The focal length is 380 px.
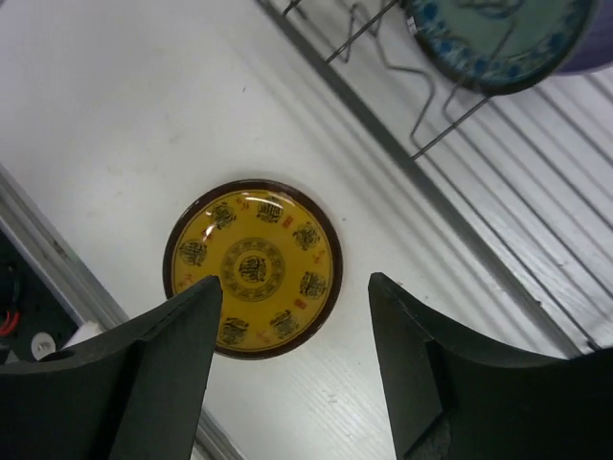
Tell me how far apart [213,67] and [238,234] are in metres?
0.16

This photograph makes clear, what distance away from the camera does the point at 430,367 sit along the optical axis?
0.245 ft

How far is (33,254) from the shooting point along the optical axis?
0.40 metres

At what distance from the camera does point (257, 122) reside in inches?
13.61

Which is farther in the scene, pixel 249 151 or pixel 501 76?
pixel 249 151

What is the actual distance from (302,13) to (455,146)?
0.594ft

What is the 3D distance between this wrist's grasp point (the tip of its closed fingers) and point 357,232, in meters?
0.18

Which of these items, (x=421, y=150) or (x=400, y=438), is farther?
(x=421, y=150)

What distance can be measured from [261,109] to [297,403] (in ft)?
0.86

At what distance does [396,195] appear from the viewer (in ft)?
1.03

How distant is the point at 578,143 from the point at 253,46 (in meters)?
0.28

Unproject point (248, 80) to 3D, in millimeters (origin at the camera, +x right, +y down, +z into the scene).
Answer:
(-56, -141, 350)

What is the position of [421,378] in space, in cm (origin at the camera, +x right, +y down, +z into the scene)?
(2.4, 3.1, 8.1)

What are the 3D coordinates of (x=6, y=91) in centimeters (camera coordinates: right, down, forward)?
(-33.9, -15.8, 42.0)

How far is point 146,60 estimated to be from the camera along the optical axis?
14.89 inches

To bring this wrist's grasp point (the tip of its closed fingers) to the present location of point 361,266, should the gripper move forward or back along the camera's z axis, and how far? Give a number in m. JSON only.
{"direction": "forward", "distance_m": 0.168}

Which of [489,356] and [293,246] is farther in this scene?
[293,246]

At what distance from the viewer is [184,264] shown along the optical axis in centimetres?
34.0

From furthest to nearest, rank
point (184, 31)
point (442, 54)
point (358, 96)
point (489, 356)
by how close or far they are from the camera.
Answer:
point (184, 31) → point (358, 96) → point (442, 54) → point (489, 356)

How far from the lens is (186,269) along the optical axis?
340 millimetres

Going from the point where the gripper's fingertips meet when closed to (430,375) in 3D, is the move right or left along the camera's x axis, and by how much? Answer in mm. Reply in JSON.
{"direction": "right", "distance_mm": 29}

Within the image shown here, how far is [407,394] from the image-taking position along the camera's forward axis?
0.09 m

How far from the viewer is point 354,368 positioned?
1.034 feet

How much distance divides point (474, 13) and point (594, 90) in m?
0.11

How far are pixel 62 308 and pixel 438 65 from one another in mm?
424

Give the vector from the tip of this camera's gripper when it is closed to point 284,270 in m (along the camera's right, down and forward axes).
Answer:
(-0.015, 0.013, 0.177)

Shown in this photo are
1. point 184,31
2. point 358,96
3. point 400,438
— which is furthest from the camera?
point 184,31
